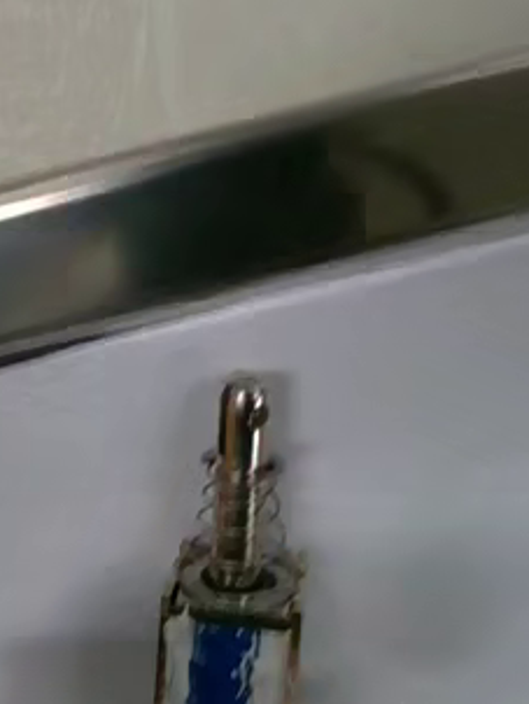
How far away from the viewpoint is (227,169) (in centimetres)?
7.2

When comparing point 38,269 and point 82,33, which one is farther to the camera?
point 82,33

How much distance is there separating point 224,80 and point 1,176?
0.086ft

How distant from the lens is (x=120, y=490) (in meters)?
0.107

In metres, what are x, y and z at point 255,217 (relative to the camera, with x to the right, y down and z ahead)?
(-0.001, -0.011, 0.073)

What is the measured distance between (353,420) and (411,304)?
0.015 m

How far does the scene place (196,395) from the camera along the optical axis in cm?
10.5

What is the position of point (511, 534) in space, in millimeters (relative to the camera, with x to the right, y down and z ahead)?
(30, 22, 114)

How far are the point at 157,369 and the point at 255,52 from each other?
3.6 centimetres

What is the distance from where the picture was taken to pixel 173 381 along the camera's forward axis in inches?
4.09

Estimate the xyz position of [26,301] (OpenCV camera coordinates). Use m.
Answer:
(-0.019, -0.004, 0.074)

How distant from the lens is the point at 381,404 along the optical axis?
0.107 metres

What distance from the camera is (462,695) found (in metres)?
0.121

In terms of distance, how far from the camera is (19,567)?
109 millimetres

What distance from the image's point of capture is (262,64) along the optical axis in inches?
3.82

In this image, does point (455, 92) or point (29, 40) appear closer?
point (455, 92)

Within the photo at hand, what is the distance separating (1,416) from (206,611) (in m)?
0.032

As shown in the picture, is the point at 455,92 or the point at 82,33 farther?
the point at 82,33

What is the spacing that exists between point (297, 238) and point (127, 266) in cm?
1.4

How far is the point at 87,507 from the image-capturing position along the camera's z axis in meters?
0.108

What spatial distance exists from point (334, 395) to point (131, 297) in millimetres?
38
